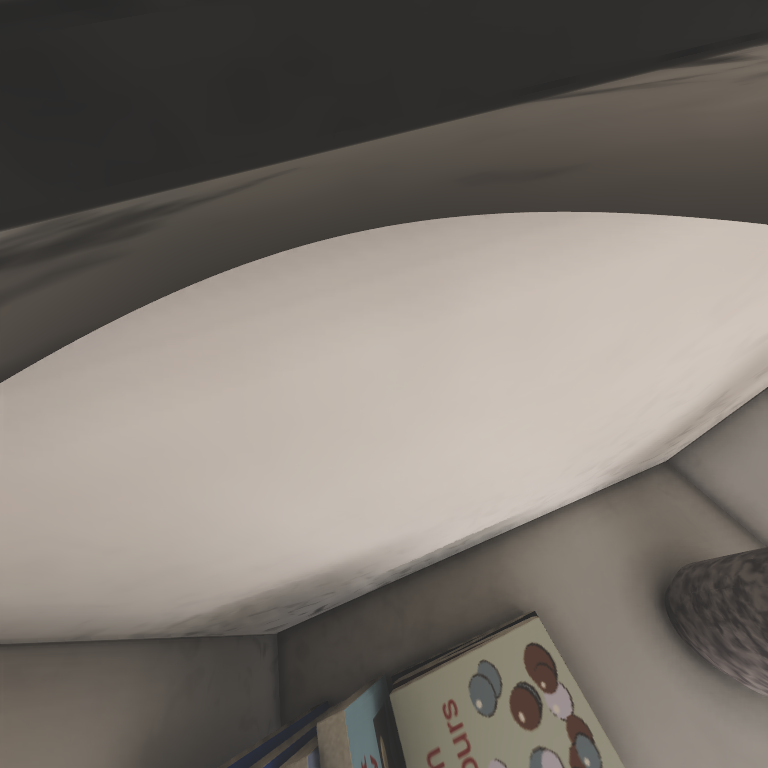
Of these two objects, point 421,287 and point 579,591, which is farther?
point 579,591

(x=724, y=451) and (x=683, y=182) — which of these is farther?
(x=724, y=451)

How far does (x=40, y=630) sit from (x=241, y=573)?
0.291 feet

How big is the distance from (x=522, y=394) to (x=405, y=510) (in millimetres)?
114

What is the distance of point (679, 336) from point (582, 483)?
0.252 meters

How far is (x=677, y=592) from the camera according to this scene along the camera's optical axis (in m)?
0.286

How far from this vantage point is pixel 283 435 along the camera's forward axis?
0.093m

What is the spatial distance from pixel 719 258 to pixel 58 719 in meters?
0.373

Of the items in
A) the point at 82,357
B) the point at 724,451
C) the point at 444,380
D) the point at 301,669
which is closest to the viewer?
the point at 82,357

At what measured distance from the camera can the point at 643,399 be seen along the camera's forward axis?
0.619 ft

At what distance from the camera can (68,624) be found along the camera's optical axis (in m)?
0.139

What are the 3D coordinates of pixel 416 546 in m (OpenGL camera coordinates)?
(0.033, -0.164, -0.271)

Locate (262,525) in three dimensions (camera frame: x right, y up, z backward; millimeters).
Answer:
(-60, -70, -134)

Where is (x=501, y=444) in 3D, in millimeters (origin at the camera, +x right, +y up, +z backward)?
(70, -36, -162)

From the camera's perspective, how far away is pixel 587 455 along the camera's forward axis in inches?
9.60

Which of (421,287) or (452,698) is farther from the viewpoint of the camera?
(452,698)

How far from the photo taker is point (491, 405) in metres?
0.126

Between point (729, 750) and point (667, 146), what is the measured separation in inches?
20.20

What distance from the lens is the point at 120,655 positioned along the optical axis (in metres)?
0.175

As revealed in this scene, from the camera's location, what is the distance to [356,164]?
34mm

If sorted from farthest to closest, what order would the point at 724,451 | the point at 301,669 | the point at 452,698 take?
the point at 724,451
the point at 301,669
the point at 452,698

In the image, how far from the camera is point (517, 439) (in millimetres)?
164

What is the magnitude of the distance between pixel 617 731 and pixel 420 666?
0.192 m
